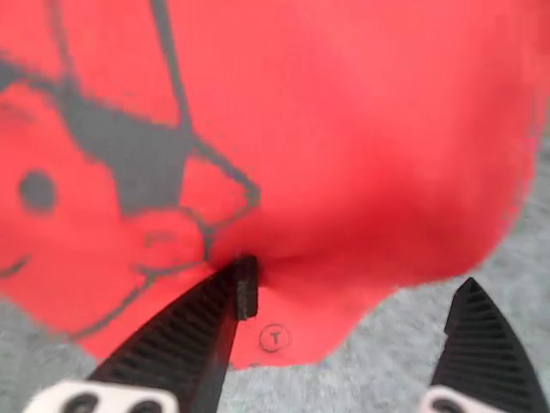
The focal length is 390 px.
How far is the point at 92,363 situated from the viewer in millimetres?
171

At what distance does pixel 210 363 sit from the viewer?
3.45 inches

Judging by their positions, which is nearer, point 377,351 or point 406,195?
point 406,195

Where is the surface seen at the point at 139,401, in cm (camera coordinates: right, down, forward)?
(-2.6, 3.5, 7.0)

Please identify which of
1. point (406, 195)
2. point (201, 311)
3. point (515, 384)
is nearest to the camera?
point (515, 384)

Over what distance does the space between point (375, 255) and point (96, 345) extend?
0.404ft

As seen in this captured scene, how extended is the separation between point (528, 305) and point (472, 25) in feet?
0.353

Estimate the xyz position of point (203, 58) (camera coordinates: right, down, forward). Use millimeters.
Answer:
(-23, -42, 109)

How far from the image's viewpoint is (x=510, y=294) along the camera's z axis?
0.149m

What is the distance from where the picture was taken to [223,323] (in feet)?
0.334

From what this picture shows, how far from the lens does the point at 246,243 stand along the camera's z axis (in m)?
0.137

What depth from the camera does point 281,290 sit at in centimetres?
15.0

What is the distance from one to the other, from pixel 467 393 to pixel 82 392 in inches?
2.89

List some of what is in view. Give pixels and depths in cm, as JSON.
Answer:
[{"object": "red shirt", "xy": [344, 129], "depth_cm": 11.8}, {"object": "grey table", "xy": [388, 361], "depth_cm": 16.7}]

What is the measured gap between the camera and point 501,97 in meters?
0.116

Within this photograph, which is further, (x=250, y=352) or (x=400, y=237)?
(x=250, y=352)

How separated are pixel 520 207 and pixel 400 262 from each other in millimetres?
44

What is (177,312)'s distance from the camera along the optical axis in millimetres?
100
